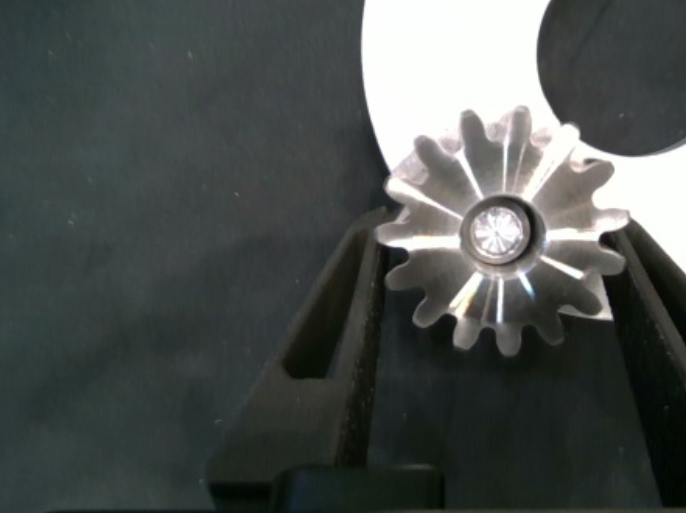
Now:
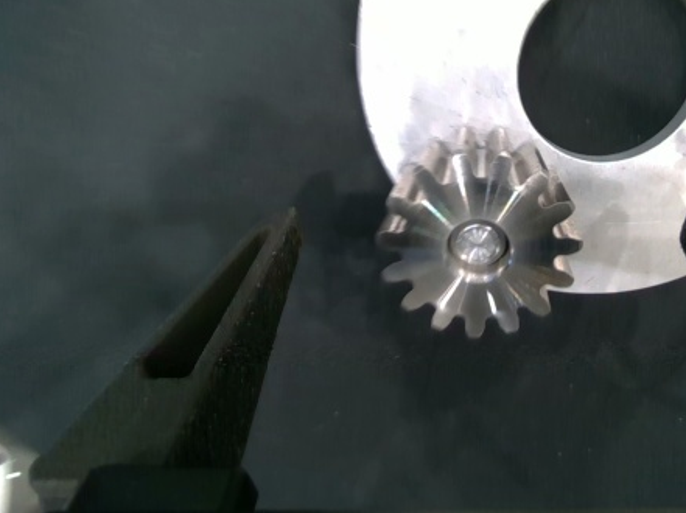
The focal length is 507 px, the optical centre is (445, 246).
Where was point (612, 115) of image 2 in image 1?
[646, 109]
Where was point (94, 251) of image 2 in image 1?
[55, 283]
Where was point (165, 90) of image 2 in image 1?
[156, 95]
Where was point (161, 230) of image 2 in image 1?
[134, 256]
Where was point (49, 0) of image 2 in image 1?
[43, 3]
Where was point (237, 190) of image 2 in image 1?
[225, 206]
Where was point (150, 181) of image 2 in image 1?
[128, 197]
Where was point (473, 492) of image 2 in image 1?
out of view
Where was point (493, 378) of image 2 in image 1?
[521, 438]
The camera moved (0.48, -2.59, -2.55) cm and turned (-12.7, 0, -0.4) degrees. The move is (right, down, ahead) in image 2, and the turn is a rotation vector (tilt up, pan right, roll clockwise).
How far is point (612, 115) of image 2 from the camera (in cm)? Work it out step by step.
Match in image 1: (646, 109)
Lens distortion: small
Corrected for the turn = (646, 109) rotated by (12.7, 0, 0.4) degrees = (666, -20)
Parallax in y = -20 − 115 = -135 px
Pixels from centre = -20 − 246 = -266 px
Depth = (focal length × move down − pixels from centre × move ahead) / parallax = (507 × (-2.59) − (-266) × (-2.55)) / (-135) = (-1313.13 − 678.3) / (-135) = -1991.43 / (-135) = 14.8 cm
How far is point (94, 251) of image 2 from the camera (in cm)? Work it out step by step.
Match in image 1: (55, 283)
Lens distortion: small
Corrected for the turn = (55, 283) rotated by (12.7, 0, 0.4) degrees = (52, 167)
Parallax in y = 167 − 251 = -84 px
Pixels from centre = 167 − 246 = -79 px
Depth = (focal length × move down − pixels from centre × move ahead) / parallax = (507 × (-2.59) − (-79) × (-2.55)) / (-84) = (-1313.13 − 201.45) / (-84) = -1514.58 / (-84) = 18.0 cm
